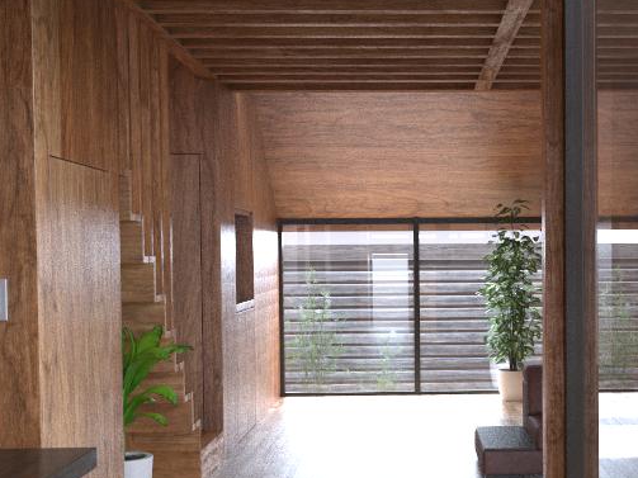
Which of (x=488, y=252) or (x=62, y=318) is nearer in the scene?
(x=62, y=318)

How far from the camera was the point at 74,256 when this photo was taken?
3.95 metres

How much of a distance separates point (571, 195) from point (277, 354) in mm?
6466

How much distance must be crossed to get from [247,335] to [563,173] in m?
4.78

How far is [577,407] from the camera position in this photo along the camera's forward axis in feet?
11.0

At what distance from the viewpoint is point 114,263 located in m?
4.47

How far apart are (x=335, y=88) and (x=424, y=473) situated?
101 inches

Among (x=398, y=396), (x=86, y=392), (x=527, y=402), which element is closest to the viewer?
(x=86, y=392)

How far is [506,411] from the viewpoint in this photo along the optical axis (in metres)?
8.63

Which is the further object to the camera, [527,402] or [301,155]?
[301,155]

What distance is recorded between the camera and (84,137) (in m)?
4.10

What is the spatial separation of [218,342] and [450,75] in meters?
2.15

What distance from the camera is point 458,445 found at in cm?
713

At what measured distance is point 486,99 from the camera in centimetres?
840

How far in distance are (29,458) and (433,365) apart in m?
7.04

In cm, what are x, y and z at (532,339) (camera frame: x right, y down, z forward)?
(174, 82, 904)

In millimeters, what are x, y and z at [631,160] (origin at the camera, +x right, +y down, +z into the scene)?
(713, -182, 2528)

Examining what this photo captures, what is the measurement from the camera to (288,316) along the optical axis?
9918 mm

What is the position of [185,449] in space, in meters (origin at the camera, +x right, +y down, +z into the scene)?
(-0.71, 1.13, 6.13)

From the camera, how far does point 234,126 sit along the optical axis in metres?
7.51

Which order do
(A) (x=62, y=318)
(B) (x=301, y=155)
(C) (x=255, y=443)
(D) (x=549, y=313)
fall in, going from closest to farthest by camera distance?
(D) (x=549, y=313) → (A) (x=62, y=318) → (C) (x=255, y=443) → (B) (x=301, y=155)

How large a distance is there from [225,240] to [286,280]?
113 inches
